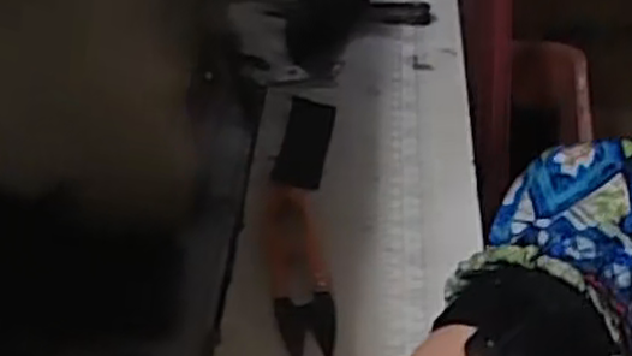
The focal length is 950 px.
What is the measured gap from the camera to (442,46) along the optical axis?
0.561 metres

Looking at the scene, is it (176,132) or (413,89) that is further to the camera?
(413,89)

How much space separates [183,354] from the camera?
380 mm

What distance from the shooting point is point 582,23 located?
1580mm

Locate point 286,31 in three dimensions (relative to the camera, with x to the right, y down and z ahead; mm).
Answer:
(-17, -88, 588)

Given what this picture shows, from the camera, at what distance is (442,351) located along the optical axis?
0.945 ft

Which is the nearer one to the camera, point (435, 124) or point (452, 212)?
point (452, 212)

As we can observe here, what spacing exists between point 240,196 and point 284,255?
5.3 cm

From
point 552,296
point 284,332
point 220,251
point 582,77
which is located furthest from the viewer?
point 582,77

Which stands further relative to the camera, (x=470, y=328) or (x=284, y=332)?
(x=284, y=332)

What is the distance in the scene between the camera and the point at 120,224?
42.0cm

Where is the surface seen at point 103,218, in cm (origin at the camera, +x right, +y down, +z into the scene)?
(-8.8, 1.7, 41.8)

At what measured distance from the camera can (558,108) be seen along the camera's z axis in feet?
3.466

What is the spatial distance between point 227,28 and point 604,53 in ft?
4.007

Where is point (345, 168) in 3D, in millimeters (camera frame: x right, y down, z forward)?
(15, -4, 469)

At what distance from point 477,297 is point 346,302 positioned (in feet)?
0.340

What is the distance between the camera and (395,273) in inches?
16.06

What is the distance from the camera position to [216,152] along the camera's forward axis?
1.545 ft

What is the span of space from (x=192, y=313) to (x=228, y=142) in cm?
11.5

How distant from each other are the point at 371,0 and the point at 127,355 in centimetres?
31.0

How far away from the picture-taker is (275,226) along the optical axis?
43.3 cm

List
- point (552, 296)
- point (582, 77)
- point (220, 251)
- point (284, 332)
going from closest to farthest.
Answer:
1. point (552, 296)
2. point (284, 332)
3. point (220, 251)
4. point (582, 77)

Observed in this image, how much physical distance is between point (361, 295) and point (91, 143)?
126 mm
